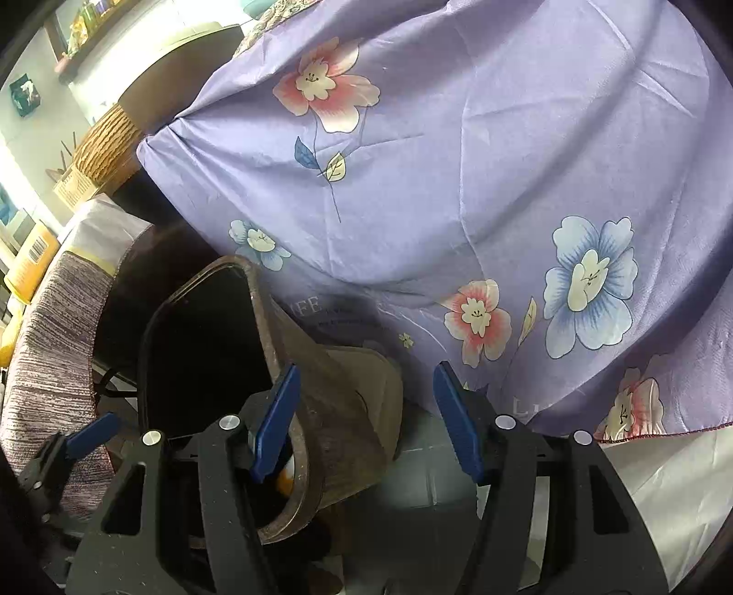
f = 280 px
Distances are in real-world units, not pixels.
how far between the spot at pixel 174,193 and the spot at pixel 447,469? 859 millimetres.
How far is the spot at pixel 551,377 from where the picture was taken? 232 millimetres.
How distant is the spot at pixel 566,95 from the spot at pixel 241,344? 506 millimetres.
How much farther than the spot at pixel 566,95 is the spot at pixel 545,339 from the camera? 119 millimetres.
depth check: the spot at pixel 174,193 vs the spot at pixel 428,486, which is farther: The spot at pixel 428,486.
